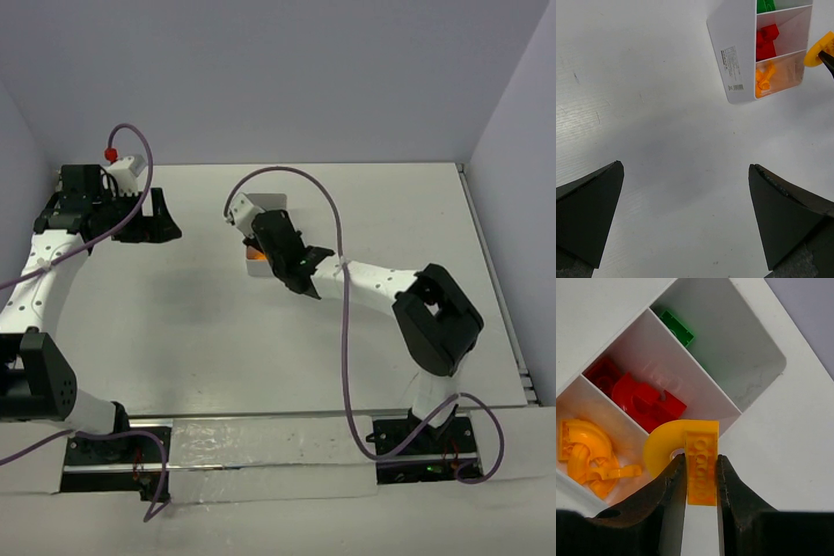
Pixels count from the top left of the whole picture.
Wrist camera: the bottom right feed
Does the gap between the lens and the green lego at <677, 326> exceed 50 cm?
Nope.

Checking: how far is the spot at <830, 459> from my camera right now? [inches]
About 17.8 in.

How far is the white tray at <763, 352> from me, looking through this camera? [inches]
About 8.2 in.

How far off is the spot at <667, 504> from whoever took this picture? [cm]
About 8.2 cm.

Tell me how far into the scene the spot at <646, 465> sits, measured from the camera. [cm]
About 14.8 cm.

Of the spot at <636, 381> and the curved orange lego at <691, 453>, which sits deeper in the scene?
The spot at <636, 381>.

